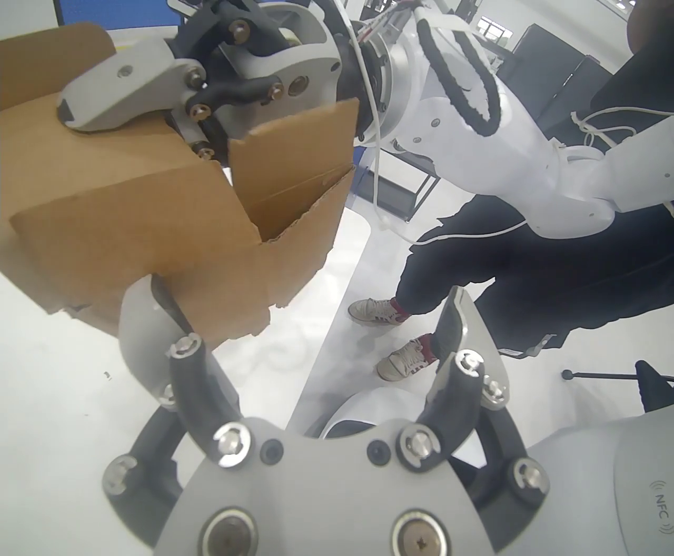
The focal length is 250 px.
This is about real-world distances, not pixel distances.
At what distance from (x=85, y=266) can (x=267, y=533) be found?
0.106m

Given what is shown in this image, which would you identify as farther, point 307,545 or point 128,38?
point 128,38

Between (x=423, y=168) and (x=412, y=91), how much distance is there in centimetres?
168.5

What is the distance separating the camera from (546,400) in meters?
1.336

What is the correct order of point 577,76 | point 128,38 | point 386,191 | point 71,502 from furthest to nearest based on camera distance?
point 577,76
point 128,38
point 386,191
point 71,502

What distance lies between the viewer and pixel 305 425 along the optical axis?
93.9cm

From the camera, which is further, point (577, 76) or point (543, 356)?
point (577, 76)

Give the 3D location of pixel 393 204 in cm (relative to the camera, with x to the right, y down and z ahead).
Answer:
(51.6, -57.6, 196.5)

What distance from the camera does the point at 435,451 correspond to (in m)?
0.055

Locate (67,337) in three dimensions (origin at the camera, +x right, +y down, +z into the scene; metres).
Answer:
(-0.311, 0.072, 0.281)

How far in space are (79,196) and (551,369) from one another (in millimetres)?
2114

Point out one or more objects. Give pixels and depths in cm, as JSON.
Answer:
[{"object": "carton", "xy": [131, 210], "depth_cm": 8.8}]

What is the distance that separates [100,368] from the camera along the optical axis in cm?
27.5

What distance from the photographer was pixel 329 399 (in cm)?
101.4

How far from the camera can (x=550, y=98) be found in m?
3.030

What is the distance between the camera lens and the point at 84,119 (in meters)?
0.083

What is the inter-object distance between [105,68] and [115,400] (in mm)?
315

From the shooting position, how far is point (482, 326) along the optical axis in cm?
10.1
